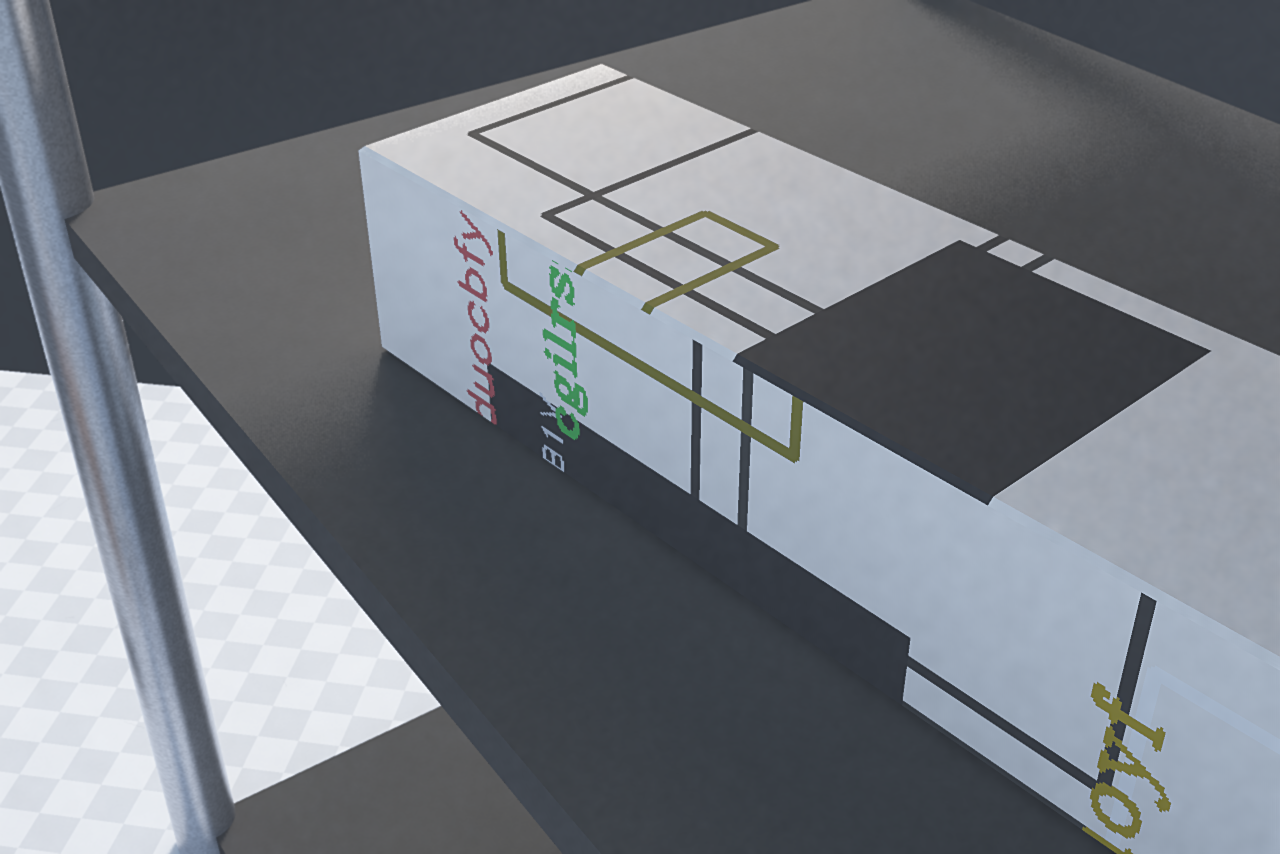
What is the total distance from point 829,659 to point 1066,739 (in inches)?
1.44

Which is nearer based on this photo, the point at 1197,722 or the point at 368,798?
the point at 1197,722

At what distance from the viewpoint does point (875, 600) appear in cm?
18.9

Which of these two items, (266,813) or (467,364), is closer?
(467,364)

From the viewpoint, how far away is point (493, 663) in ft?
0.658

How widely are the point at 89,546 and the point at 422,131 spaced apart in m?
0.323

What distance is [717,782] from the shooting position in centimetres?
18.4

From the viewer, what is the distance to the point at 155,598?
35.9 cm

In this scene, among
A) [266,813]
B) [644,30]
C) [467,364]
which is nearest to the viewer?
[467,364]

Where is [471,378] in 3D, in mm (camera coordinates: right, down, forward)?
(-26, -8, 243)

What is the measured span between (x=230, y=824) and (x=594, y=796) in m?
0.257

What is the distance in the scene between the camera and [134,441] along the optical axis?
336mm

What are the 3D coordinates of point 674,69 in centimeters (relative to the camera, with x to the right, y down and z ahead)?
(0.8, -8.3, 36.2)

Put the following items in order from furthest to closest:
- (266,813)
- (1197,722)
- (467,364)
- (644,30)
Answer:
(644,30)
(266,813)
(467,364)
(1197,722)

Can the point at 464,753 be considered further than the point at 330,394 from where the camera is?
Yes

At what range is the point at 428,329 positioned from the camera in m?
0.247

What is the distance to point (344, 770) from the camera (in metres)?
0.425

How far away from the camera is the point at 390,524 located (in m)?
0.224

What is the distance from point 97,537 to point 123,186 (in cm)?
8.3

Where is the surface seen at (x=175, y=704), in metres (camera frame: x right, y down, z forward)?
(-0.113, 0.067, 0.377)

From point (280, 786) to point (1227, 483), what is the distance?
12.29 inches

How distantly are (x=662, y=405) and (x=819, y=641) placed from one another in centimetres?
3.7

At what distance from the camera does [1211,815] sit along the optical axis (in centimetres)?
16.1
